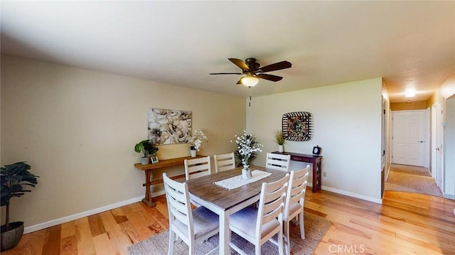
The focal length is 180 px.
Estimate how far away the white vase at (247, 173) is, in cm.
240.6
